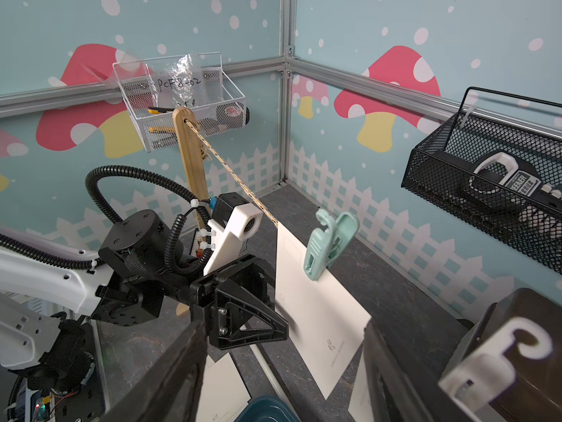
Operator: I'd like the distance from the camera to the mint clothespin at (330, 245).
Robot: It's about 0.149 m away.
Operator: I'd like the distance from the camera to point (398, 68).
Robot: It's about 0.527 m away.
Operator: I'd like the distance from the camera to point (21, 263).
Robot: It's about 0.264 m away.
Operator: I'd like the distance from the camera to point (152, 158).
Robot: It's about 0.664 m away.
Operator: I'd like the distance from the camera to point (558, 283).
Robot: It's about 0.449 m away.
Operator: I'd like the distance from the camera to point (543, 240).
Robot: It's about 0.316 m away.
